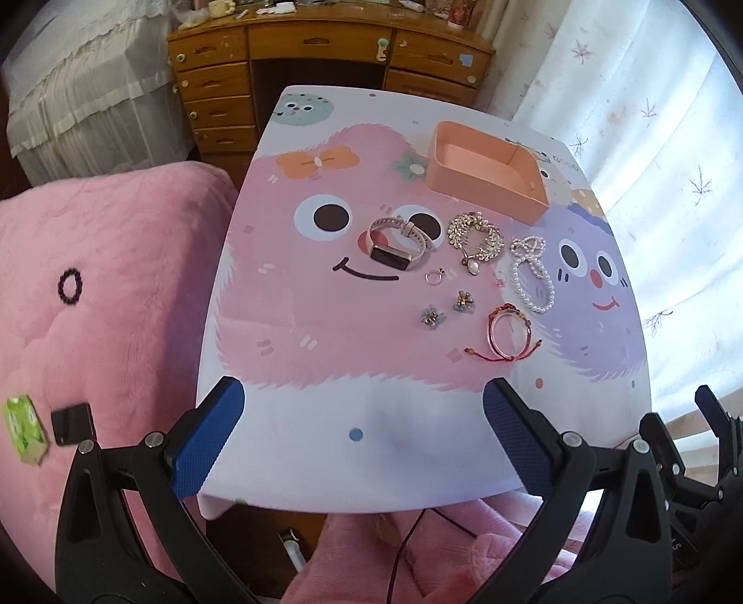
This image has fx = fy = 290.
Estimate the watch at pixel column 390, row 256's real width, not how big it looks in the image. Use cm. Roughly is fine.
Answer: It's about 7 centimeters across.
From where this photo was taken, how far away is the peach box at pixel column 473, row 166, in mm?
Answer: I'd say 399 millimeters.
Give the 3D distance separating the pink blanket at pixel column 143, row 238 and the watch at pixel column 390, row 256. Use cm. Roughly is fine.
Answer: Roughly 49 centimeters in a straight line.
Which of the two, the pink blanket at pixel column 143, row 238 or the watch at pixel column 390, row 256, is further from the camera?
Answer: Looks like the pink blanket.
